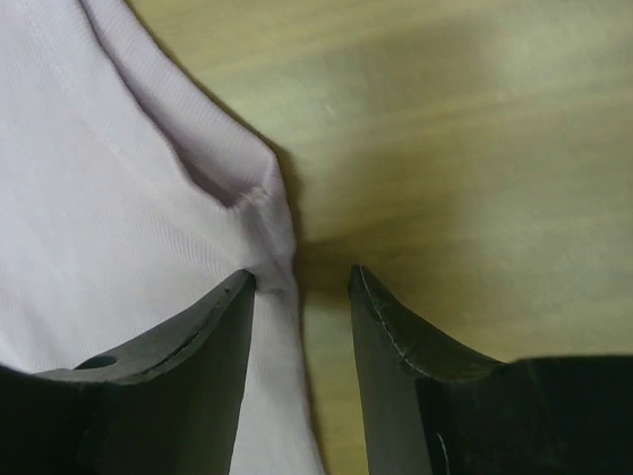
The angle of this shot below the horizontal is 67°.
